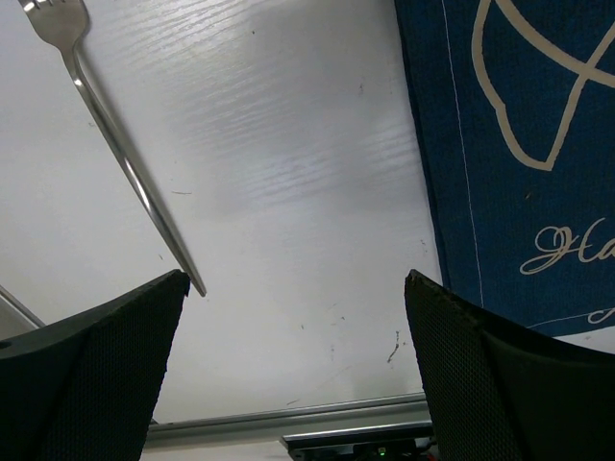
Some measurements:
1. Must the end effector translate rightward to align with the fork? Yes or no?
No
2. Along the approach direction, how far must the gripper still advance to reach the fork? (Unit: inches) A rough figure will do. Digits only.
4
